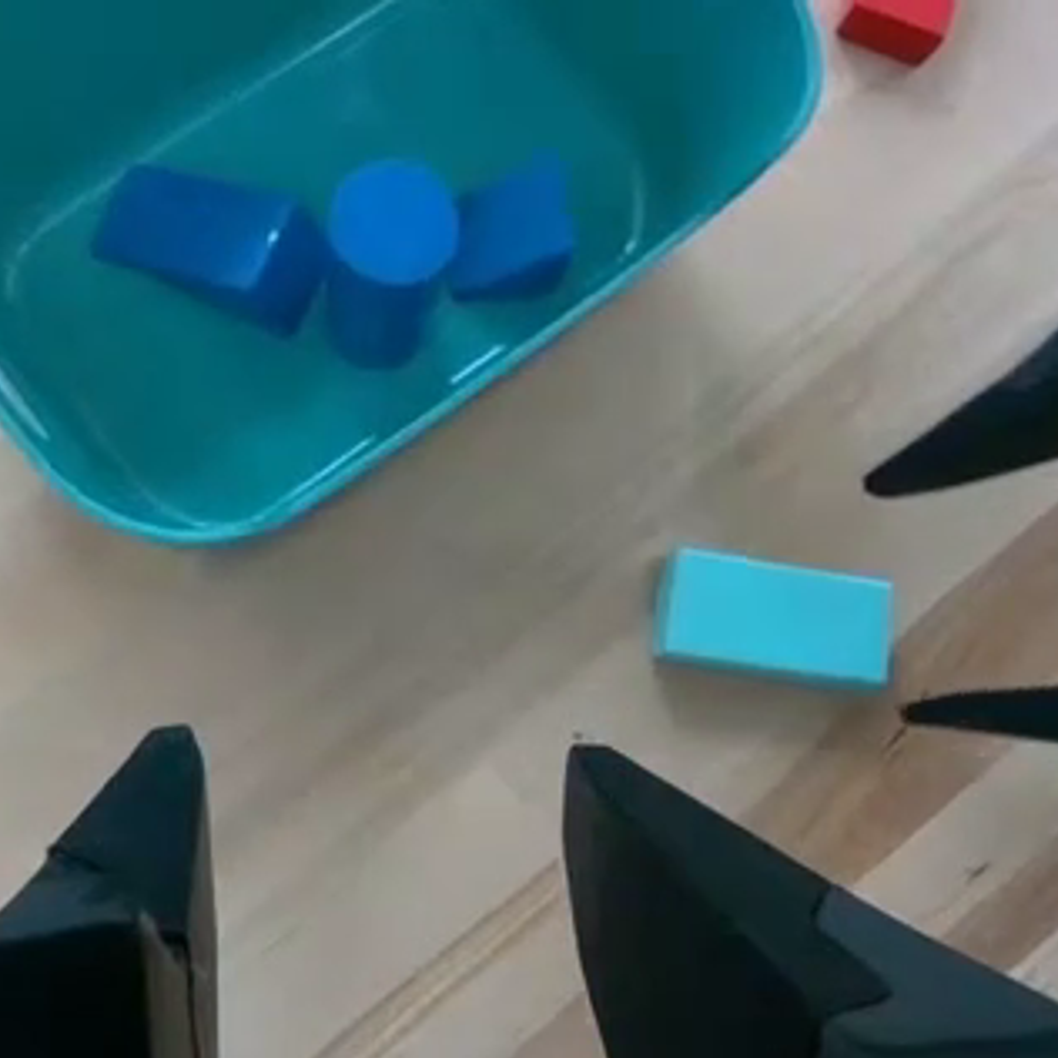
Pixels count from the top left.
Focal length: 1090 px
Set the gripper width for the block seen at <771, 621>: how wide is it? Answer in millimetres.
=> Maybe 30 mm.
Could you estimate how far the block seen at <771, 621> is from the camera? Answer in millimetres.
=> 292 mm or so.
How long is the block seen at <771, 621> physically? Answer in millimetres.
=> About 65 mm, I think.
For this image, determine the depth of the teal bin seen at <205, 416>. Answer in millimetres.
=> 306 mm, roughly.
